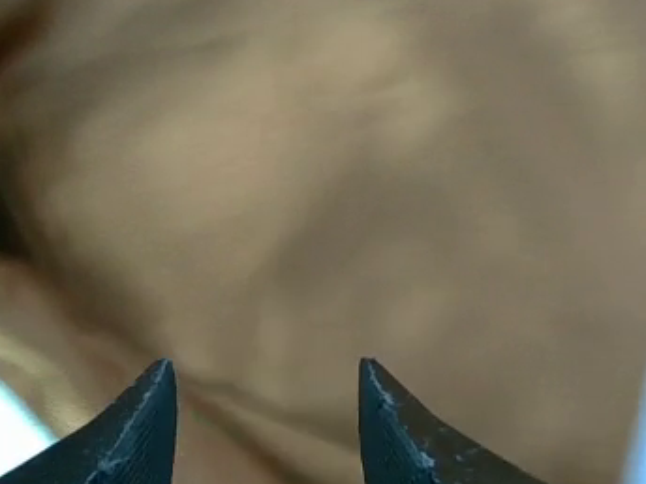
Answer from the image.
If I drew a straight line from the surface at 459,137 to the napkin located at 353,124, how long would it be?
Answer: Looks like 26 mm.
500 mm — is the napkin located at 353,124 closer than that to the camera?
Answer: yes
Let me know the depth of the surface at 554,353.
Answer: The surface at 554,353 sits about 191 mm away.
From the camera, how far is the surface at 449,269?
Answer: Around 190 mm.
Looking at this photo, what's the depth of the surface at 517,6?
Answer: Around 182 mm.
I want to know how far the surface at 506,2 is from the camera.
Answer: The surface at 506,2 sits about 183 mm away.
